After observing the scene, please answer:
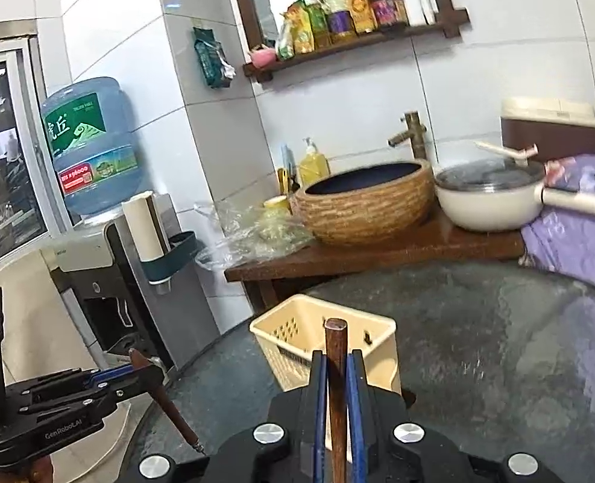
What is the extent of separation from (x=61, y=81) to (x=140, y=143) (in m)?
0.470

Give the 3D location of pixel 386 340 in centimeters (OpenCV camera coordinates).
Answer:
(7.2, 8.1, 29.1)

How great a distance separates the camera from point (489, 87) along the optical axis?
989 mm

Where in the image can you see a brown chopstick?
[337,418]

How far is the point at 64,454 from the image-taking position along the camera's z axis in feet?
2.882

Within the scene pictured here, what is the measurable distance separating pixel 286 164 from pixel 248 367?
88.3cm

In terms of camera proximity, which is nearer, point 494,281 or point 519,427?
point 519,427

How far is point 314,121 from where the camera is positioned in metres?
1.262

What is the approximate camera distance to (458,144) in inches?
43.37

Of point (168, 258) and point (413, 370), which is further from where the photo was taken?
point (168, 258)

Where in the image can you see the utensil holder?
(321, 340)

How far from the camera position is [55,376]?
9.26 inches

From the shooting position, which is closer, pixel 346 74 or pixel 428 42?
pixel 428 42

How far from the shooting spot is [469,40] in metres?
0.955

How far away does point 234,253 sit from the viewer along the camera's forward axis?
106.1 centimetres

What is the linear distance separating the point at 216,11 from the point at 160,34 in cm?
31.0

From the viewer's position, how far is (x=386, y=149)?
1.205 metres

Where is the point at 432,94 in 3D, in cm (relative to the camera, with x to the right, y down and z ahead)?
(42.3, -48.2, 107.4)

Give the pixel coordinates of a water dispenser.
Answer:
[92, 153]

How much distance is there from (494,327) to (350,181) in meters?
0.765
